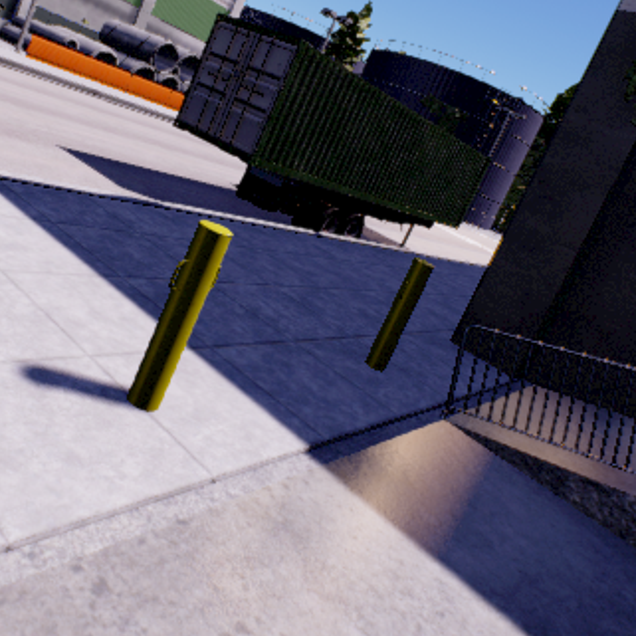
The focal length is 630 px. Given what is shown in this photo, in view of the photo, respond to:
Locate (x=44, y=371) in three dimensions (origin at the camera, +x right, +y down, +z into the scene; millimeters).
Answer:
(-1650, 305, 3758)

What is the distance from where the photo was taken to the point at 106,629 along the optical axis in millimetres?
2510

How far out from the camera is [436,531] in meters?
4.36

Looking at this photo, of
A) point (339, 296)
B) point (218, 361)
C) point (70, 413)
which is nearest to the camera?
point (70, 413)

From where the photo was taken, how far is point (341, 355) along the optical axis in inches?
260

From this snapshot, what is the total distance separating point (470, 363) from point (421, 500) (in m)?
4.33

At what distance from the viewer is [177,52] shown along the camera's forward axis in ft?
116

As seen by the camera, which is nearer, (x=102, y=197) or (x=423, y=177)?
(x=102, y=197)

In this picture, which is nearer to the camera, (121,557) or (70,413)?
(121,557)

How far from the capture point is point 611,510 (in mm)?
5701

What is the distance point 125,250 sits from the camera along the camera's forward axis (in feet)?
21.6

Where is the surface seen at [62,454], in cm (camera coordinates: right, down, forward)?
(-128, 66, 318)

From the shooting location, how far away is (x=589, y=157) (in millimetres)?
8403

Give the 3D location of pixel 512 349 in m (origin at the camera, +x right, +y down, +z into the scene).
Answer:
(2.55, 0.33, 9.01)

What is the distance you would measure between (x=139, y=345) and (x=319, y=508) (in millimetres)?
1739

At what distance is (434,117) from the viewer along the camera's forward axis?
188 ft

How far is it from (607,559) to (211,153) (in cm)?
2017

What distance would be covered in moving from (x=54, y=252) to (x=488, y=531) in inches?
163

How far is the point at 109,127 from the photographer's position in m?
17.4

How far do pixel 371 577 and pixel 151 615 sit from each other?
4.32 feet

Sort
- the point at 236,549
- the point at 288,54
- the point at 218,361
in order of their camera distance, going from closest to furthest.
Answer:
the point at 236,549 < the point at 218,361 < the point at 288,54

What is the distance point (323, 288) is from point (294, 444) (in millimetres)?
4809

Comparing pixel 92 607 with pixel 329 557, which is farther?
pixel 329 557
